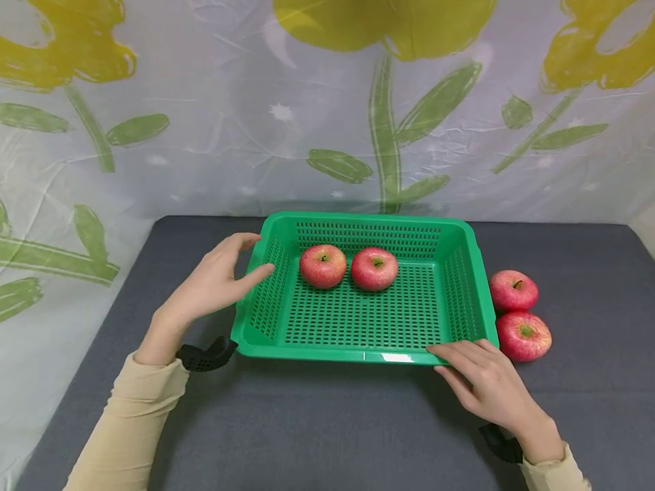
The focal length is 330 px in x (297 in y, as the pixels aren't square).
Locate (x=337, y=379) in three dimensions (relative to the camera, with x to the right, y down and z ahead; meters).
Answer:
(0.016, 0.224, 0.498)

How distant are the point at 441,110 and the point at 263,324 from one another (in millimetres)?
421

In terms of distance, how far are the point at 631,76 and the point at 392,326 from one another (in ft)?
1.63

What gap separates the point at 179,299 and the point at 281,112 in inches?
11.13

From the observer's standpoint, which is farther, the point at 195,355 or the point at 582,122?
the point at 582,122

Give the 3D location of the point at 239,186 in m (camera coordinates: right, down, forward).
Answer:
(-0.155, -0.116, 0.602)

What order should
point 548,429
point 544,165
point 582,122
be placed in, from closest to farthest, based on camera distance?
point 548,429 < point 582,122 < point 544,165

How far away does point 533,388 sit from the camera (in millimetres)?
461

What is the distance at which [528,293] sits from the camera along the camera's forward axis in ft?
1.59

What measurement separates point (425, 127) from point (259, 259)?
33.1cm

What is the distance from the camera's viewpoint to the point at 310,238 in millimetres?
591

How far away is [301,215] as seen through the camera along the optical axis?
0.58m

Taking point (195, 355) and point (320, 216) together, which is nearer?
point (195, 355)

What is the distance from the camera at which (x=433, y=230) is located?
0.56 meters

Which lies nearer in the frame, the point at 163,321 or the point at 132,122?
the point at 163,321

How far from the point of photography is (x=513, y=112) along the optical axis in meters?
0.42

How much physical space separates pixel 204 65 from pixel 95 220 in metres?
0.34

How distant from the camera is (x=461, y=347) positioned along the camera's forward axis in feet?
1.27

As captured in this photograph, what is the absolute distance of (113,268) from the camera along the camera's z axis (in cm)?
59.9

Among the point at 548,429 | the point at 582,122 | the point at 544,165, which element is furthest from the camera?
the point at 544,165

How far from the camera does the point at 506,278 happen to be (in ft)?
1.67

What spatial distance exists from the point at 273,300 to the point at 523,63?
493 millimetres

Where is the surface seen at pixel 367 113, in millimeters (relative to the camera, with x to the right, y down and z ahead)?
(54, -192, 428)
